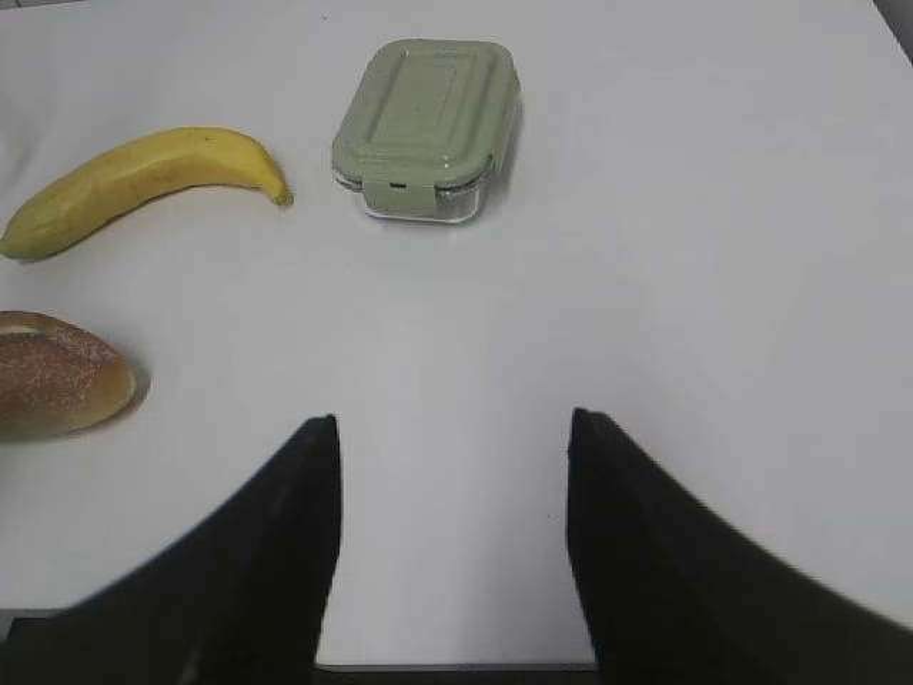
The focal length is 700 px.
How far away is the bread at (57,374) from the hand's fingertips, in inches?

approx 12.6 inches

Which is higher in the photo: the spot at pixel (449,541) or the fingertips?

the fingertips

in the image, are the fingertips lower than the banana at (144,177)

yes

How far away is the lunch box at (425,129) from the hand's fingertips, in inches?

approx 13.7 inches

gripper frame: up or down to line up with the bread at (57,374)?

down

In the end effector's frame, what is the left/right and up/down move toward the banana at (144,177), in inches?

left: 8.1 inches / down: 1.6 inches

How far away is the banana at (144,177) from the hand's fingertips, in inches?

approx 17.4 inches

